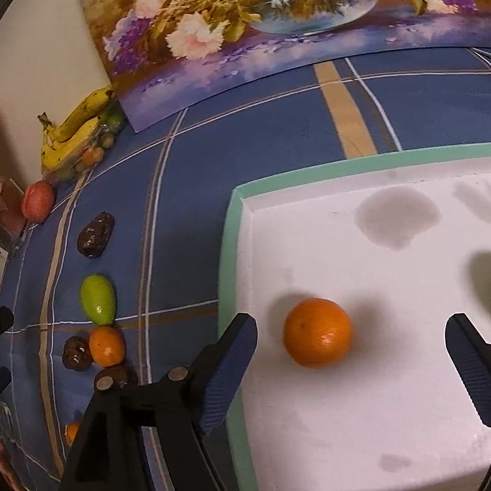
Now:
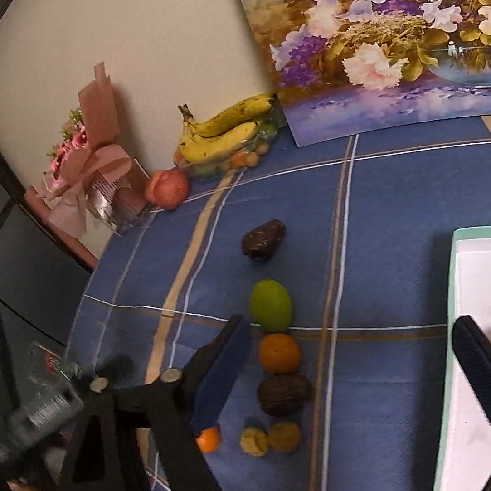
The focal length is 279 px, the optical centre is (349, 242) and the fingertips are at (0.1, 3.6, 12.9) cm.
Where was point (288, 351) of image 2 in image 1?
[107, 342]
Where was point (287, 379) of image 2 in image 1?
[114, 371]
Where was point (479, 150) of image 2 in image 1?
[299, 98]
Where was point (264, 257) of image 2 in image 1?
[96, 252]
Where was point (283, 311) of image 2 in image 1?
[102, 304]
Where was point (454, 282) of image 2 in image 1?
[241, 246]
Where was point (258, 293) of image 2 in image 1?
[84, 290]
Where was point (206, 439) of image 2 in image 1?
[68, 433]
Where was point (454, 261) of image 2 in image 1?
[236, 222]
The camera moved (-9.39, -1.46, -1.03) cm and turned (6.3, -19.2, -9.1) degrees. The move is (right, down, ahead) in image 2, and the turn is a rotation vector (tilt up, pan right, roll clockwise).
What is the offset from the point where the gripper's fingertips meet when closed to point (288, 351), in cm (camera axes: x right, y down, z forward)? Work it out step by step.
In image 1: (107, 342)
Lens distortion: too large to triangulate
Depth ≈ 20.2 cm
Right of the camera ≈ -4.8 cm
Down from the camera ≈ 8.4 cm
Offset = (right, down, depth) − fingertips = (-4.8, 8.4, 20.2) − (0.1, 3.6, 12.9) = (-4.9, 4.8, 7.3) cm
Is that point where the fingertips would close? no
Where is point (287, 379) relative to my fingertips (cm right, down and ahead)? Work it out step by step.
In image 1: (114, 371)
Lens distortion: too large to triangulate
Depth ≈ 18.8 cm
Right of the camera ≈ -4.6 cm
Down from the camera ≈ 10.3 cm
Offset = (right, down, depth) − fingertips = (-4.6, 10.3, 18.8) − (0.1, 3.6, 12.9) = (-4.7, 6.7, 5.9) cm
Is that point where the fingertips would close? no
